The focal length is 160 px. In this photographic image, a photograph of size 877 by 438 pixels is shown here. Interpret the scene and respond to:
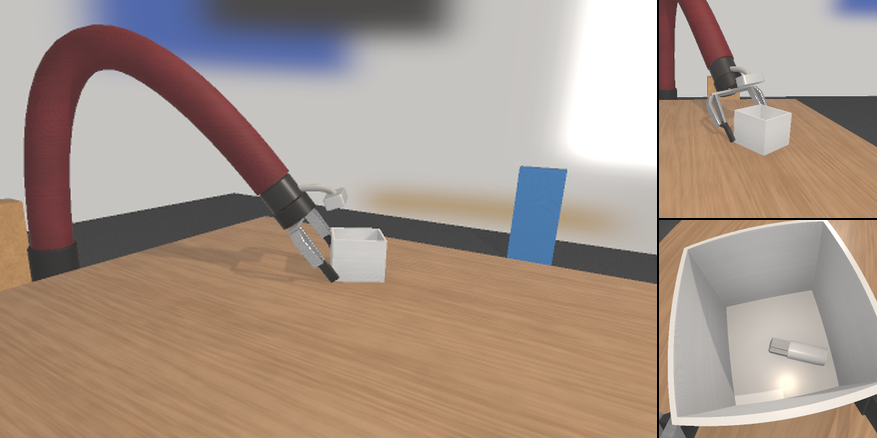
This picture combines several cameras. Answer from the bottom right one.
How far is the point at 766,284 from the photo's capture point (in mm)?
137

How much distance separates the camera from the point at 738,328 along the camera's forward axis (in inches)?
5.86

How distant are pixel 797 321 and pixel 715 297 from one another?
0.243 ft

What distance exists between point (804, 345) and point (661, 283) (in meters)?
0.209

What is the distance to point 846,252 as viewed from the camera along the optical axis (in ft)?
0.231

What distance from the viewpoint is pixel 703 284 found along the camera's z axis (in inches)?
4.26

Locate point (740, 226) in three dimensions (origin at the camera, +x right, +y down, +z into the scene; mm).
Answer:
(-42, -158, 216)

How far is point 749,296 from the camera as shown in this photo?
0.150 metres

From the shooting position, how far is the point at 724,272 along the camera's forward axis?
0.114 metres

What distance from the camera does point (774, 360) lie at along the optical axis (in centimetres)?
13.4

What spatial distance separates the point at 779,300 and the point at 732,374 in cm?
8.1

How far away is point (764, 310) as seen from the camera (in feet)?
0.499

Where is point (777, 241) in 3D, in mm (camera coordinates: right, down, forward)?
(6, -57, 95)

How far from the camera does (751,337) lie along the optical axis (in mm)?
144

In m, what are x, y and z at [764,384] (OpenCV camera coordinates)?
(-0.003, 0.045, 0.128)
